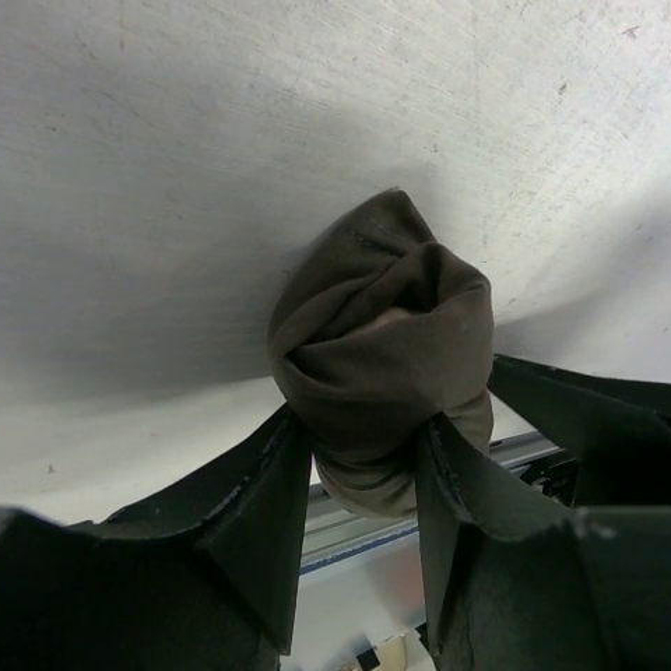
Query: How far apart are the jaw tips and the olive cloth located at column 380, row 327? Answer in a sentence.
Result: The gap is 0.035 m.
